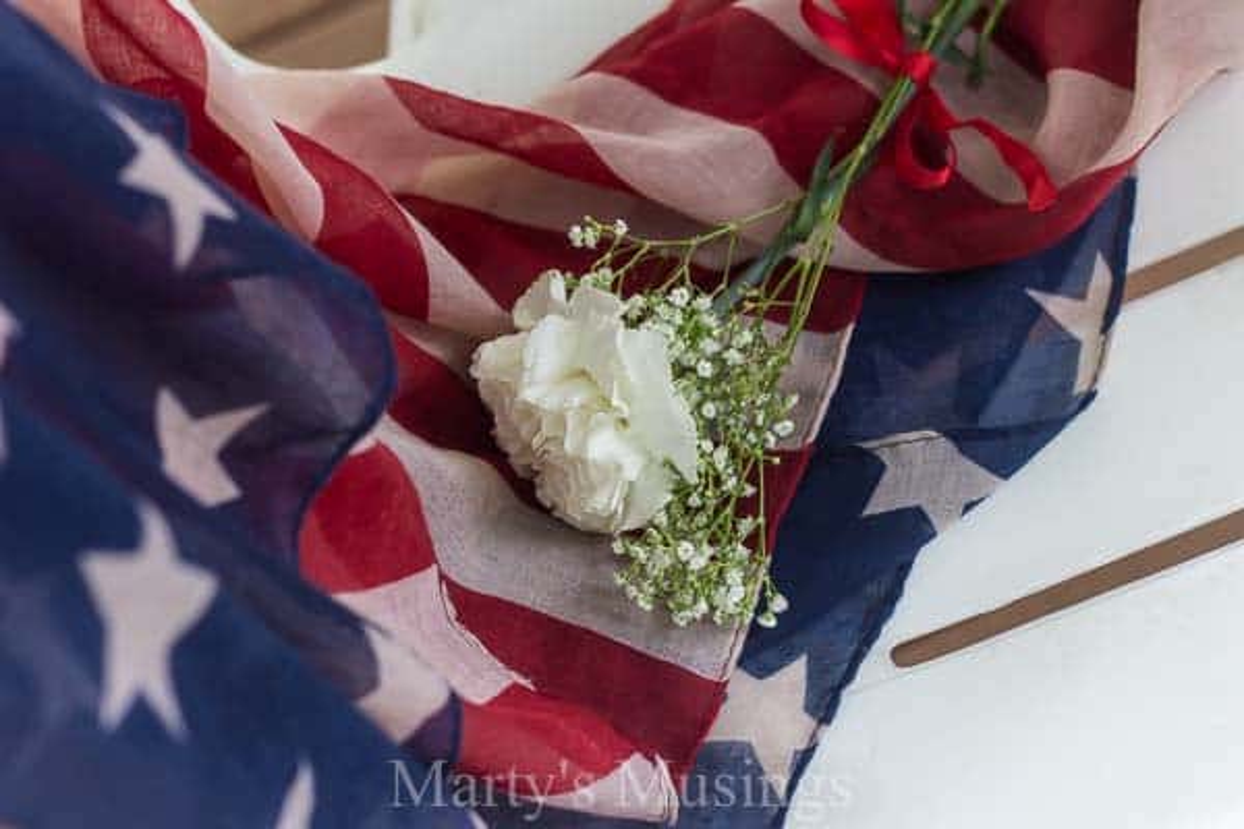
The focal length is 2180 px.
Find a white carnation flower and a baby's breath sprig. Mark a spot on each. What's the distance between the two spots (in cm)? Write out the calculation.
White carnation flower: at (587, 407), depth ≈ 62.5 cm
Baby's breath sprig: at (724, 413), depth ≈ 65.9 cm
Offset in the image plane ≈ 4.1 cm
Depth offset = 65.9 - 62.5 = 3.4 cm
Total distance = sqrt(offset in the image plane^2 + depth offset^2) = sqrt(4.1^2 + 3.4^2) = 5.3 cm
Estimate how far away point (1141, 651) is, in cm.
66.1
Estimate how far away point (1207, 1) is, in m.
0.724
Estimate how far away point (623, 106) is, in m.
0.733
